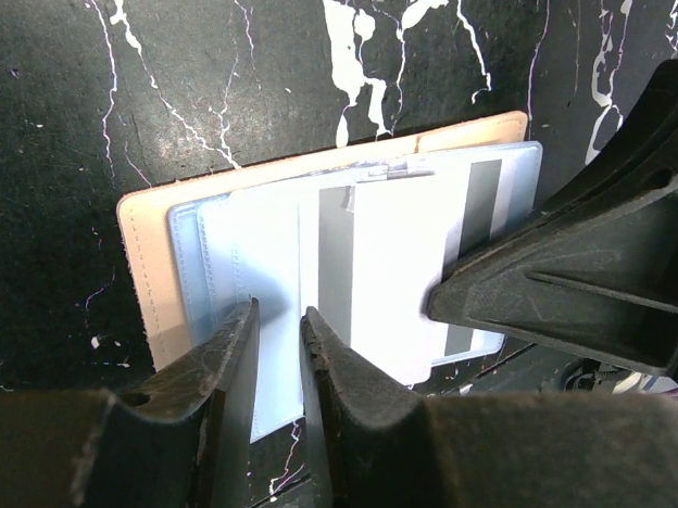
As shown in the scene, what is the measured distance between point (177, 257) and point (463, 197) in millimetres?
105

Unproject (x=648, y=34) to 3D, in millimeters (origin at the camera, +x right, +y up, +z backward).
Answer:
(138, 99, -228)

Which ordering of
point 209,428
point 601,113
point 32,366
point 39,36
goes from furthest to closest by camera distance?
1. point 601,113
2. point 32,366
3. point 39,36
4. point 209,428

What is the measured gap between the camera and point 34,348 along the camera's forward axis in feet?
0.397

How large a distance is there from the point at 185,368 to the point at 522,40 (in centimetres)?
16.9

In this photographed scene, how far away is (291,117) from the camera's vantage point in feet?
0.459

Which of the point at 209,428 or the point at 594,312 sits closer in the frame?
the point at 209,428

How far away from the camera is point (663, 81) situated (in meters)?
0.176

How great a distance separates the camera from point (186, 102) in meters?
0.120

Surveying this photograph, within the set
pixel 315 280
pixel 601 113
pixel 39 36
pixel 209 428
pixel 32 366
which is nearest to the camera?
pixel 209 428

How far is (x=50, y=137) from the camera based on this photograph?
104mm

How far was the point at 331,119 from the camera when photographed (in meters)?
0.148

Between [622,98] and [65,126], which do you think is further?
[622,98]

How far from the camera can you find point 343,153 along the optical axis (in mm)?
154

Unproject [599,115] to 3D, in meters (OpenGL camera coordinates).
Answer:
(0.120, 0.064, -0.232)

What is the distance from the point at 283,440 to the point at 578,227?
0.139m

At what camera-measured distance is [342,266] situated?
16.0cm

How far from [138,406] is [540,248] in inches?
5.51

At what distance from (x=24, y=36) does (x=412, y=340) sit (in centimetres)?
15.8

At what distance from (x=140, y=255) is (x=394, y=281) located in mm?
88

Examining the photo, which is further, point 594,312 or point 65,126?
point 594,312

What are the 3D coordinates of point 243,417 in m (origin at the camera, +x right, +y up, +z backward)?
(-0.025, -0.043, -0.122)

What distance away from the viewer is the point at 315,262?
6.10 inches
